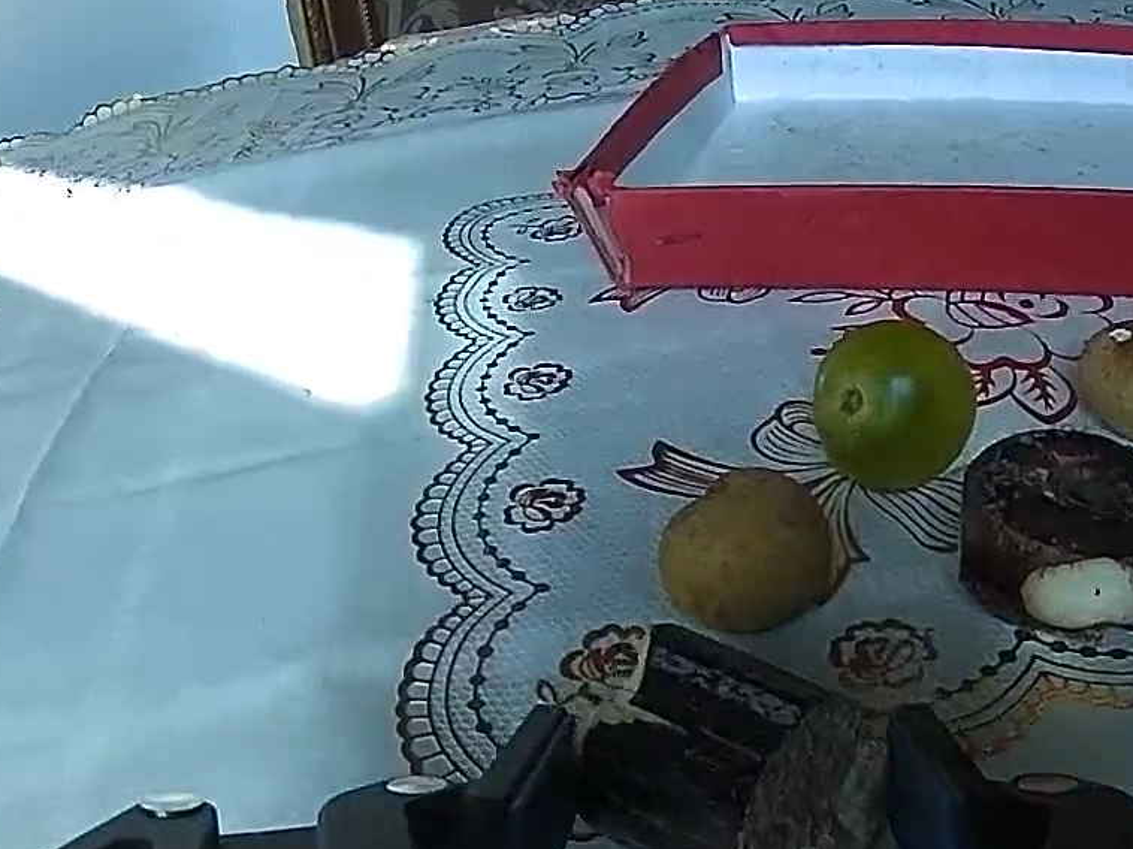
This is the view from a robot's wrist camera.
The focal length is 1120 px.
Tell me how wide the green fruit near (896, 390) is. The green fruit near (896, 390): about 33 mm.
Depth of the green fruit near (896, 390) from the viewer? I'd say 214 mm.
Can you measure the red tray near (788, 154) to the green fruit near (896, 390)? Best guess: 198 mm.
